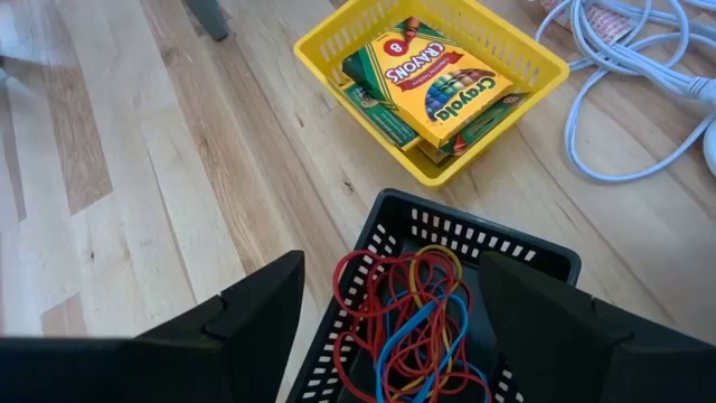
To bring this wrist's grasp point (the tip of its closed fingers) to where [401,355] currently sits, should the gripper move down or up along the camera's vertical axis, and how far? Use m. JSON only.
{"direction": "down", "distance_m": 0.073}

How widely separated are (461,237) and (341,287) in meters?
0.080

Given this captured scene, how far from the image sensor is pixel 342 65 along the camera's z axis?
0.266 m

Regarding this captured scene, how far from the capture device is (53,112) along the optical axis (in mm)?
384

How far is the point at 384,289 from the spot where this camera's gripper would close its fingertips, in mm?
136

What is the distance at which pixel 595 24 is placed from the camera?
10.59 inches

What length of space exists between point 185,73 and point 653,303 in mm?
427

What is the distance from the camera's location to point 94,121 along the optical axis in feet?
1.203

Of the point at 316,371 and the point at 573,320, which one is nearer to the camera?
the point at 573,320

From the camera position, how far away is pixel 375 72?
0.257 metres

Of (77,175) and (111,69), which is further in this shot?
(111,69)

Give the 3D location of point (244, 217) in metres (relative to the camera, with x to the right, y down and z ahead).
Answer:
(-0.093, 0.011, 0.296)

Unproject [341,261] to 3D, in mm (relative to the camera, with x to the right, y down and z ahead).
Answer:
(-9, 32, 204)

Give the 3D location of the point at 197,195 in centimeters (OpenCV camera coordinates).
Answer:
(-13.8, -0.7, 31.2)

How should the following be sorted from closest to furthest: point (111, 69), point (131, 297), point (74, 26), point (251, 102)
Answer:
point (131, 297)
point (251, 102)
point (111, 69)
point (74, 26)

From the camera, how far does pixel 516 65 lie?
0.243 meters

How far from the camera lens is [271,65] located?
34.3 centimetres

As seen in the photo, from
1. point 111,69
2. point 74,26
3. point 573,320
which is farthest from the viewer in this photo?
point 74,26

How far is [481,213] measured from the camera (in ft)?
0.846

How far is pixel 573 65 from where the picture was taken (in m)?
0.274

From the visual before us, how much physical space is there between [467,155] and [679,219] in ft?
0.486

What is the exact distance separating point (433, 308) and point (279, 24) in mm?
304

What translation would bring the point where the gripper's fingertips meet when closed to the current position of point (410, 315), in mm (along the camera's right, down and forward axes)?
(22, 52, 121)

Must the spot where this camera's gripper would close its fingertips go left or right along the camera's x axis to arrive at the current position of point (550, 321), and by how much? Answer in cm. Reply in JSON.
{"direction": "right", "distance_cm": 2.8}

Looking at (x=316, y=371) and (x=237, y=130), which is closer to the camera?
(x=316, y=371)

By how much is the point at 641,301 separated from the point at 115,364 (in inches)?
10.80
